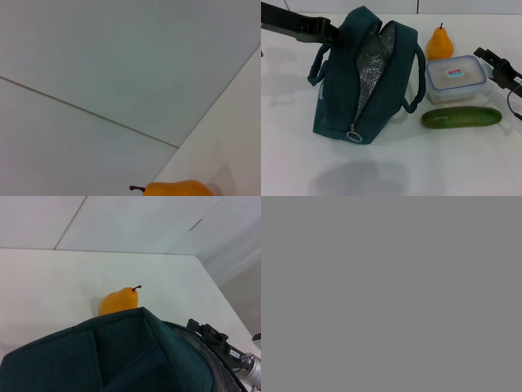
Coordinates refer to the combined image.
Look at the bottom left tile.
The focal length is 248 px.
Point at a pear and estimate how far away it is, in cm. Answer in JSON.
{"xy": [118, 301], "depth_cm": 45.4}
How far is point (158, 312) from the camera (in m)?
0.59
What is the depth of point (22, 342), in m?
0.35
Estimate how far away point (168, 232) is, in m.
0.64
